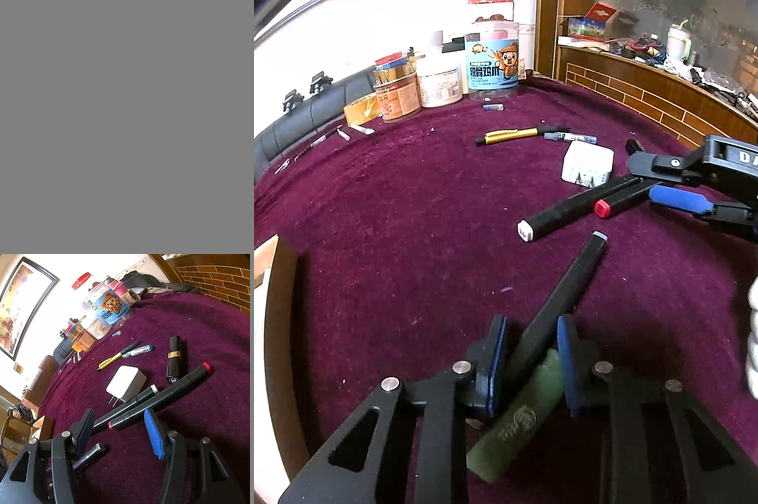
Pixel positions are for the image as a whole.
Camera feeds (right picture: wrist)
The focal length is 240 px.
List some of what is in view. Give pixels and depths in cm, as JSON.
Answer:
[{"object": "black marker", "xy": [564, 287], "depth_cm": 13.8}]

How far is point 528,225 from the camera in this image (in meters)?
0.166

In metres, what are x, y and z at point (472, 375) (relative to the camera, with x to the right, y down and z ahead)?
(-0.013, 0.043, 0.075)

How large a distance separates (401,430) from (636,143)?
1.102 feet

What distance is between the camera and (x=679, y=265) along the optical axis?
0.505 feet

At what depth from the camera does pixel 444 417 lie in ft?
0.171

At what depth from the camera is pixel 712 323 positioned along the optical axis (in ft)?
0.397

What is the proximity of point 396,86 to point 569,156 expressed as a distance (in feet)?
1.140

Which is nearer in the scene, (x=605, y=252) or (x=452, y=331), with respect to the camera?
(x=452, y=331)

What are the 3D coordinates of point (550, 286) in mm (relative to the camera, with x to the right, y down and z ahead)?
(29, 22, 151)

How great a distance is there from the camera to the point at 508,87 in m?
0.367

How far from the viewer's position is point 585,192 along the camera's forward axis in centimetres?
18.6

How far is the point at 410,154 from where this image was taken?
269 millimetres

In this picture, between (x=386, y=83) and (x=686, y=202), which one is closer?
(x=686, y=202)

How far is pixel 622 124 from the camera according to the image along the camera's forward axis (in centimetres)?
31.3

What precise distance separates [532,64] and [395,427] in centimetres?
190.8

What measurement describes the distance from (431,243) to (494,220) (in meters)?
0.052

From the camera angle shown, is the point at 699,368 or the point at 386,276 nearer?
the point at 699,368
